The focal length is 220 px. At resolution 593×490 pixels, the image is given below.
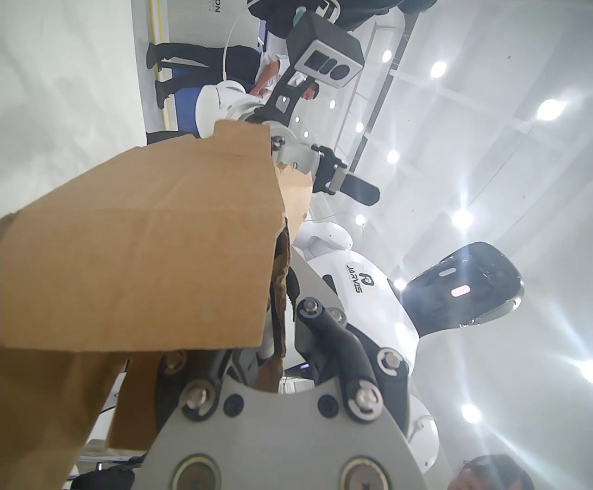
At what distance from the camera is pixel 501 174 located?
310.7 centimetres

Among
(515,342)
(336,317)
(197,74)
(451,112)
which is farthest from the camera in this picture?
(451,112)

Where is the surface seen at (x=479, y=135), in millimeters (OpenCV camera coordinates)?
(3029, -1754, 3215)

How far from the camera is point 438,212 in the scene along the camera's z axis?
3.860m

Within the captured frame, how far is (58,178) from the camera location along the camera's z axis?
28.3cm

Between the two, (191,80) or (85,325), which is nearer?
(85,325)

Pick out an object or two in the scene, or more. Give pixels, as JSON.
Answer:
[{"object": "carton wall", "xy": [138, 241]}]

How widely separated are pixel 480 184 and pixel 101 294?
183.86 inches

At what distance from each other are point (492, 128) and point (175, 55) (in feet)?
14.068

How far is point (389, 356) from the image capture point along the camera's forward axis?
0.242 ft

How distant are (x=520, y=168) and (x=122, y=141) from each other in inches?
178.76

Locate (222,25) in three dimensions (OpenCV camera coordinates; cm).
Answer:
(-64.6, -236.8, 219.8)

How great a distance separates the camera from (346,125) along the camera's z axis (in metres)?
5.444

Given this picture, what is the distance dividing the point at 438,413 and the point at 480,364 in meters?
1.226

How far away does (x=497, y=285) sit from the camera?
0.435 m

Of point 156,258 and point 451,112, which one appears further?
point 451,112

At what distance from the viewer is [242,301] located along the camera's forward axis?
63mm

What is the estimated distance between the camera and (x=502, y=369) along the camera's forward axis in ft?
9.425
